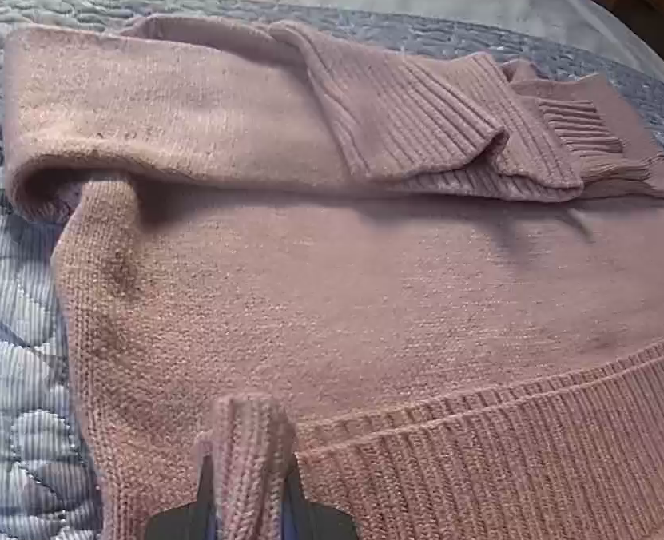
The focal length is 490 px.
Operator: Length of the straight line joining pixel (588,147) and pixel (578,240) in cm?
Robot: 11.8
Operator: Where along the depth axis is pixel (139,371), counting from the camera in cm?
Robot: 14.4
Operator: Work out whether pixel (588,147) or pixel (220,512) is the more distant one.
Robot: pixel (588,147)
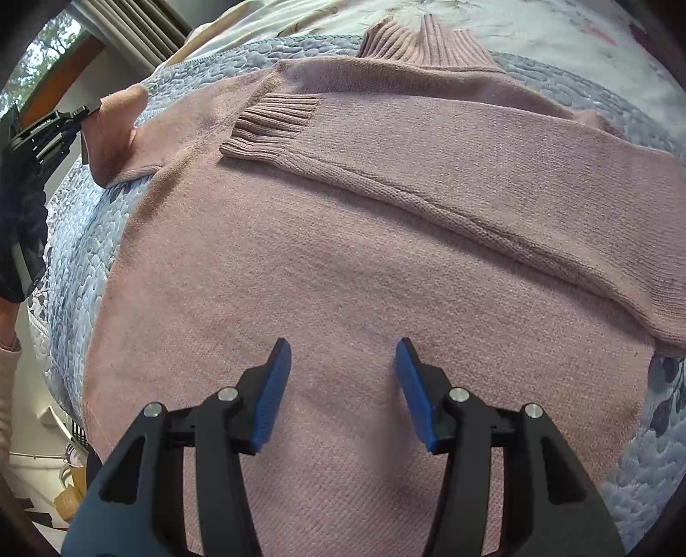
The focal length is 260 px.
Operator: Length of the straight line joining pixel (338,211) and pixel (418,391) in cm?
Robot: 11.9
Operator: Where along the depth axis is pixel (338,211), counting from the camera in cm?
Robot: 16.4
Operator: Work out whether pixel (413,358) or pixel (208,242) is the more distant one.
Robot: pixel (208,242)
